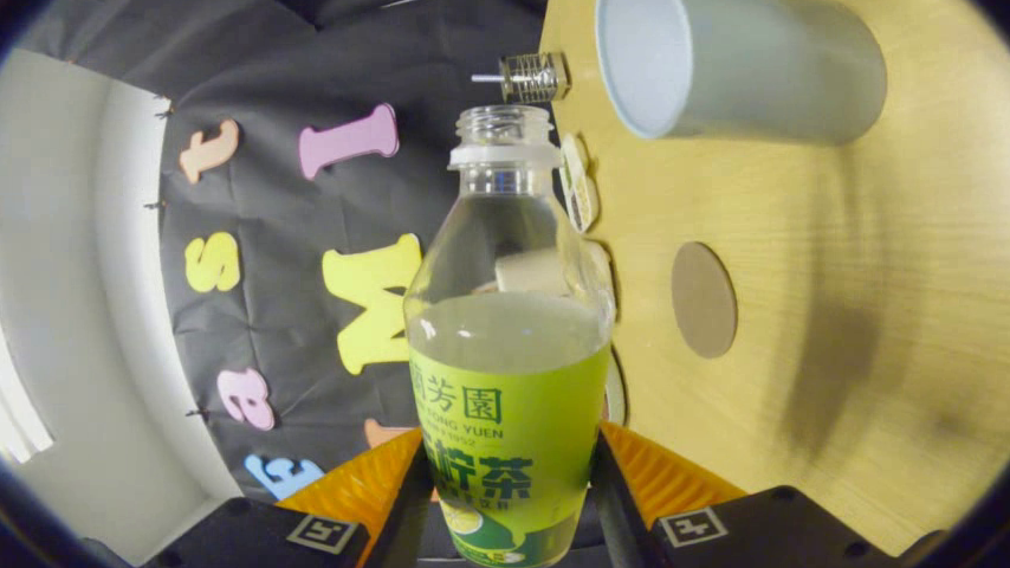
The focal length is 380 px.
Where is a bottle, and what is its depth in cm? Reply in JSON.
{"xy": [511, 295], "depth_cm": 8.6}
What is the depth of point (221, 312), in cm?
89.7
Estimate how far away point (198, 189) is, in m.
0.87
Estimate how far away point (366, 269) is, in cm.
85.8
